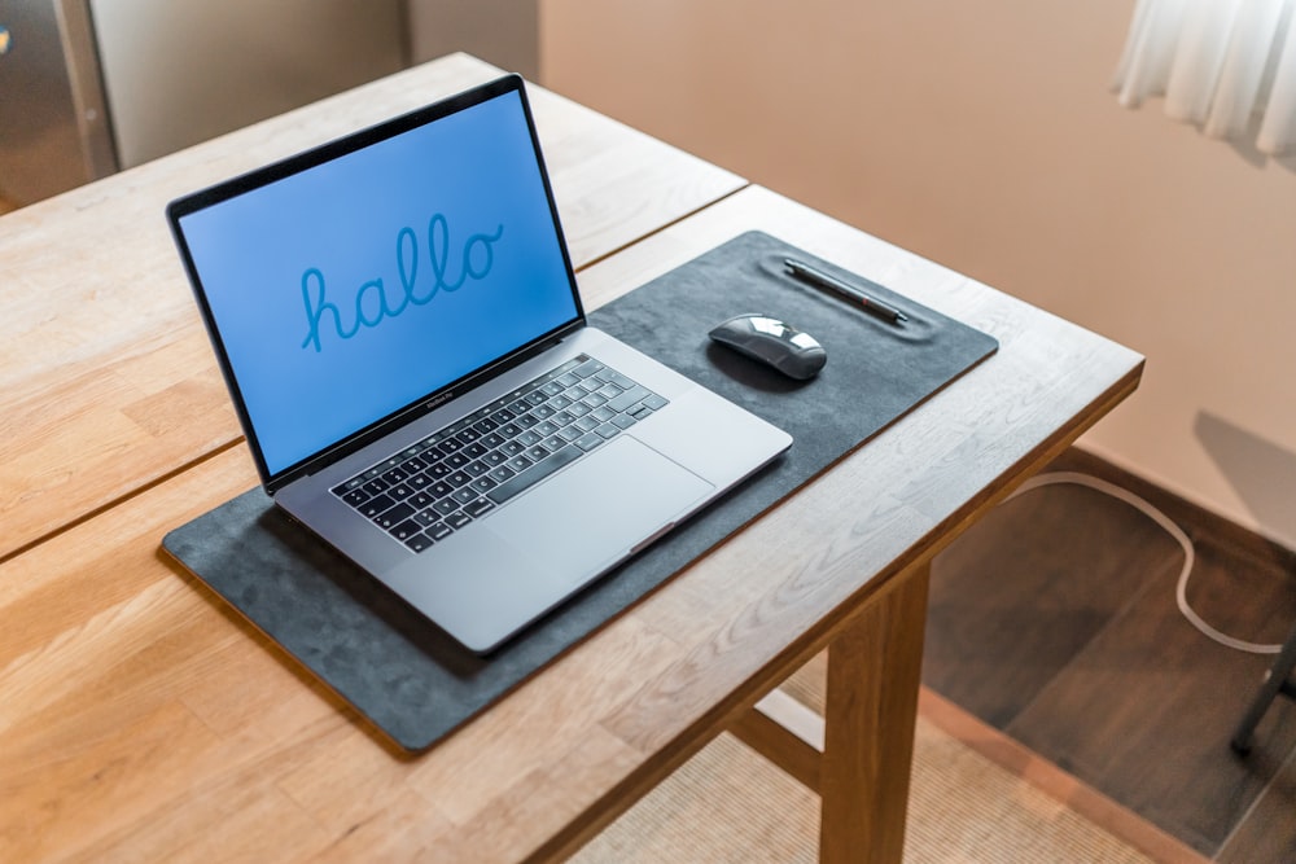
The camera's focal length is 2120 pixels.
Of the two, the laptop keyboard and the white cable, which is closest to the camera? The laptop keyboard.
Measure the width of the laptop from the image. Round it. Approximately 30 cm.
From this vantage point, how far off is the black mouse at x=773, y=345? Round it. Approximately 179 cm.
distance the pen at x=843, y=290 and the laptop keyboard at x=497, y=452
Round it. Approximately 39 cm.
